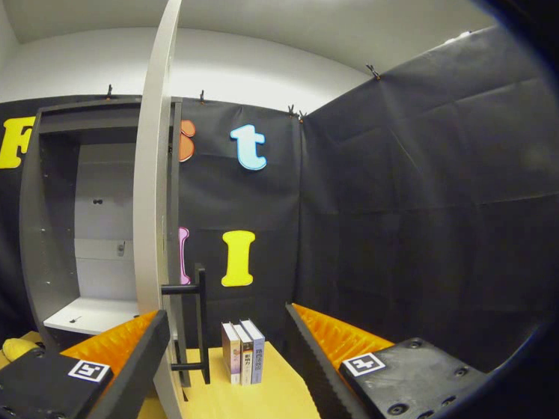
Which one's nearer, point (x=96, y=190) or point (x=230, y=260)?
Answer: Point (x=96, y=190)
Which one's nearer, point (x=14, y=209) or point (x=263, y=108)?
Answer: Point (x=14, y=209)
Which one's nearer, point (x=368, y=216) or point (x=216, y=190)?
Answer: Point (x=368, y=216)
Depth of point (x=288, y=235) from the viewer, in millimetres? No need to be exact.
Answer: 1296 mm
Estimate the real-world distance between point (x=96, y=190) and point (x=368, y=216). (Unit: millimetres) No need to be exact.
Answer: 1026 mm
